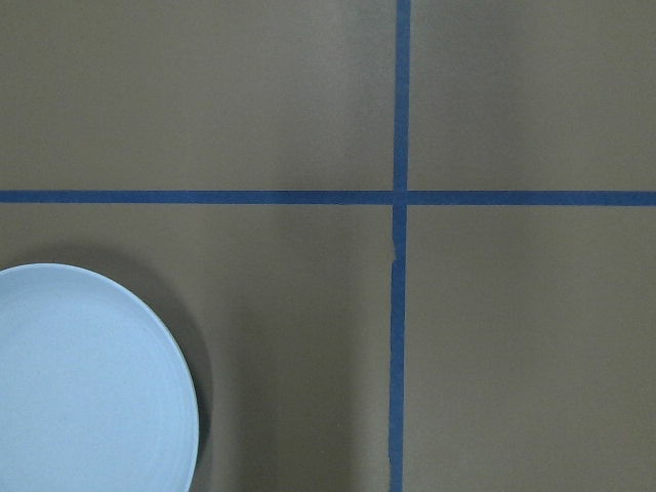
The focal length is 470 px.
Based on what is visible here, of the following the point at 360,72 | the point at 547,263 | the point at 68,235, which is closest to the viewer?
the point at 547,263

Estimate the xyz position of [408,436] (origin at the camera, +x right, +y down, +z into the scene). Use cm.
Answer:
(5.5, 13.2, 32.7)

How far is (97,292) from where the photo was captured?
0.34 meters

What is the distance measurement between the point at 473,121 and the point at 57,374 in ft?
1.18

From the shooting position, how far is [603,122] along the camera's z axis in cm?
32.3

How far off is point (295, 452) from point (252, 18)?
1.048ft

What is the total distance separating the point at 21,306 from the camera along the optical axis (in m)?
0.36

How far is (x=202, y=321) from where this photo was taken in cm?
35.0

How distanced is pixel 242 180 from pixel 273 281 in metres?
0.08

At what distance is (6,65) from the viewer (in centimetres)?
37.7

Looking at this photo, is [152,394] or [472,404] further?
[152,394]

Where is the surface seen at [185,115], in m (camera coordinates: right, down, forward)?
(-0.109, -0.098, 0.358)

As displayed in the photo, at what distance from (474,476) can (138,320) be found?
0.26 m

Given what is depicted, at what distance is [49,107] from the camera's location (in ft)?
1.22

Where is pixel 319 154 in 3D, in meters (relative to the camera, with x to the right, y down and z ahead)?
(-0.007, -0.066, 0.345)

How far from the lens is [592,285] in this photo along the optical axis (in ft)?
1.04

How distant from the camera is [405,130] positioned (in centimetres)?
33.8

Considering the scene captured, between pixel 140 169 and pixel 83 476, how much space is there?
23.3 centimetres

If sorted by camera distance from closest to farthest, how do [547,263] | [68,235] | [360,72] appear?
[547,263] → [360,72] → [68,235]

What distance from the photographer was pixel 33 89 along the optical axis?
373 mm

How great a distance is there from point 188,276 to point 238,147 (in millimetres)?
103

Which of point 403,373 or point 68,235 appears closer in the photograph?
point 403,373

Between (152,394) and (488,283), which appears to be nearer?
(488,283)
